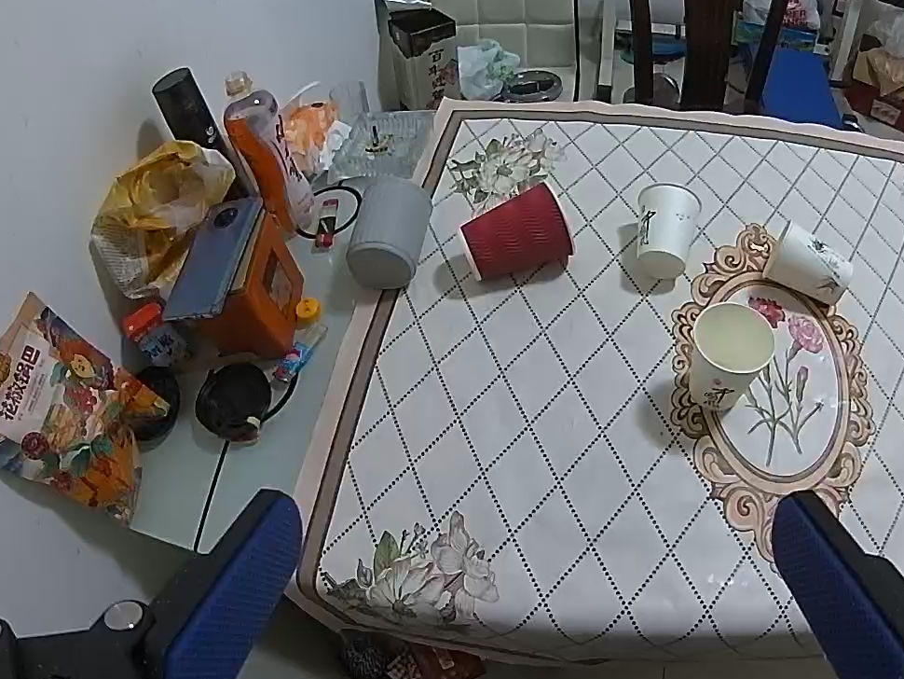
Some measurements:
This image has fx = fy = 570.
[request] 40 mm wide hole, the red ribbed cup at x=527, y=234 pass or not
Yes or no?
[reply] no
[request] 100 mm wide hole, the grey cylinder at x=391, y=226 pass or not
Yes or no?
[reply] yes
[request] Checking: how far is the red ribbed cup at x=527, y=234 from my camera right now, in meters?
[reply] 0.591
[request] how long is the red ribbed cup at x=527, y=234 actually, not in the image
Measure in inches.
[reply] 4.3
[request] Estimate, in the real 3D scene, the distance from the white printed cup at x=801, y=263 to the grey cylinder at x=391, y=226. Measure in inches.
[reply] 17.4
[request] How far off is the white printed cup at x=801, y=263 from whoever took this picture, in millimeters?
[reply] 564
